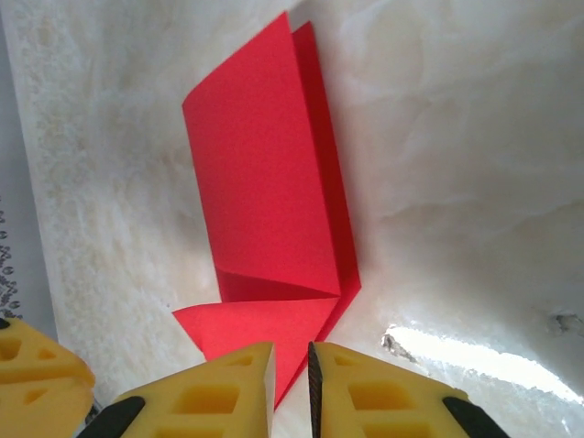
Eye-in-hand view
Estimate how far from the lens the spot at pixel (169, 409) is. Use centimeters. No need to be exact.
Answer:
6 cm.
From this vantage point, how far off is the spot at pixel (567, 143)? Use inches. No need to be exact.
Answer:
3 in.
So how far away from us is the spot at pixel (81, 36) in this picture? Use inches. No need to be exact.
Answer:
12 in.
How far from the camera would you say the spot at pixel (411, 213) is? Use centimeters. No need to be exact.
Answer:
11 cm.
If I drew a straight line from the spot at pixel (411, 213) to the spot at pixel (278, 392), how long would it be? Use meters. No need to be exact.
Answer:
0.11 m.
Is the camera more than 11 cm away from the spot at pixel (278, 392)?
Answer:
Yes.
